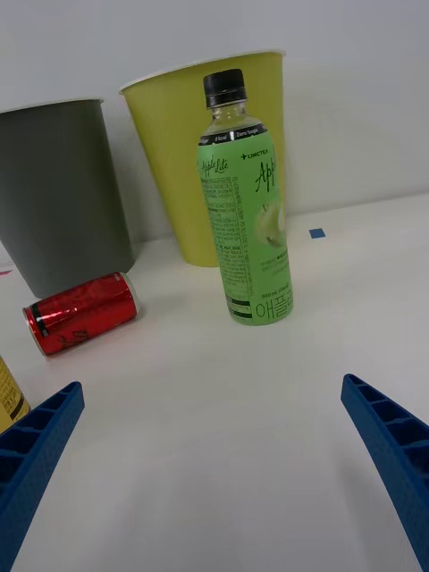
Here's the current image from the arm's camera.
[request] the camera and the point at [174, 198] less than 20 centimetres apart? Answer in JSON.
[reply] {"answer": false}
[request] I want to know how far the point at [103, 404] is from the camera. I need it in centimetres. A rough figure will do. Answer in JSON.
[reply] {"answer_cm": 27}
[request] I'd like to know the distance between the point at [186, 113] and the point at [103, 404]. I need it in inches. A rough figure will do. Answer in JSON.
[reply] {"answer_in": 12}
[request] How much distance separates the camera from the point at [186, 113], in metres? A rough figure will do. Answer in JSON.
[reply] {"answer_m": 0.37}
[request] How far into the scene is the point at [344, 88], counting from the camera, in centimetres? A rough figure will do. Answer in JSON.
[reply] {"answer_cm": 51}
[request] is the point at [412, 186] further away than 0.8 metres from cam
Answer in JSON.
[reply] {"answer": false}
